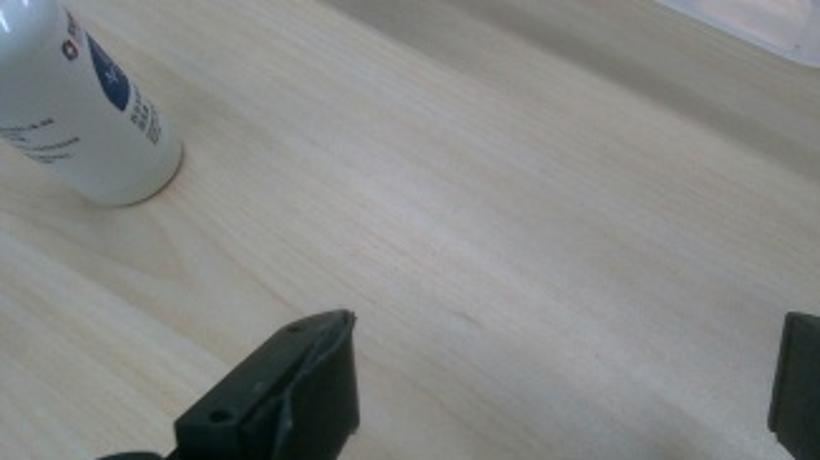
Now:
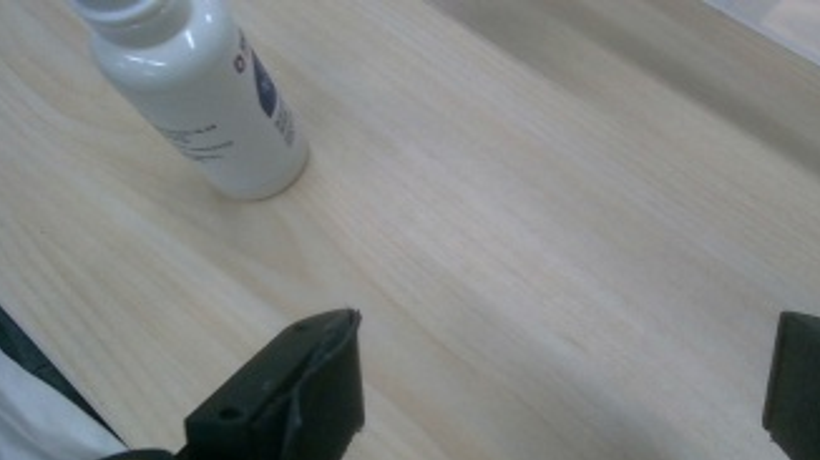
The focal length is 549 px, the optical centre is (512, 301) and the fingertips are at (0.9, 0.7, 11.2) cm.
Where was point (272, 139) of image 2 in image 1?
[131, 136]
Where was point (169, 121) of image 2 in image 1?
out of view
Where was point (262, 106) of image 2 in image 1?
[110, 99]
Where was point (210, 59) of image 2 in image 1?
[29, 43]
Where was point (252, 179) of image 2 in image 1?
[116, 182]
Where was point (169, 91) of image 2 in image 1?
out of view
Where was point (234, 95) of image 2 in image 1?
[67, 85]
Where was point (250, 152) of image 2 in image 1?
[104, 150]
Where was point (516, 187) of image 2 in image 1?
[402, 168]
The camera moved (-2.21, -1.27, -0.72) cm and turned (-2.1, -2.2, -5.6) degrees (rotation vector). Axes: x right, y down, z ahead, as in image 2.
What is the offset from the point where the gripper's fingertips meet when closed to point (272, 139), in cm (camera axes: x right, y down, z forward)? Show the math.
Same point in image 1: (131, 136)
Lens distortion: small
With the camera's turn undone = (131, 136) rotated by (2.1, 2.2, 5.6) degrees = (175, 83)
Parallax in x = 175 − 272 = -97 px
Pixels from centre = 175 − 512 = -337 px
Depth = (focal length × move right − pixels from centre × move ahead) / parallax = (549 × (-2.21) − (-337) × (-0.72)) / (-97) = (-1213.29 − 242.64) / (-97) = -1455.93 / (-97) = 15.0 cm
Right of the camera = (x − centre x) × depth / focal length = (272 − 512) × 15.0 / 549 = -6.6 cm
Down from the camera = (y − centre y) × depth / focal length = (139 − 301) × 15.0 / 549 = -4.4 cm
Offset = (right, down, depth) − fingertips = (-6.6, -4.4, 15.0) − (0.9, 0.7, 11.2) = (-7.5, -5.1, 3.8) cm
Would the fingertips close on that exact spot? no
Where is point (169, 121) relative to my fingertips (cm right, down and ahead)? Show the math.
Same point in image 1: out of view, so can't triangulate
Depth by eye ≈ 12.9 cm
Right of the camera = (x − centre x) × depth / focal length = (169 − 512) × 12.9 / 549 = -8.1 cm
Down from the camera = (y − centre y) × depth / focal length = (121 − 301) × 12.9 / 549 = -4.2 cm
Offset = (right, down, depth) − fingertips = (-8.1, -4.2, 12.9) − (0.9, 0.7, 11.2) = (-9.0, -4.9, 1.7) cm
Would the fingertips close on that exact spot? no
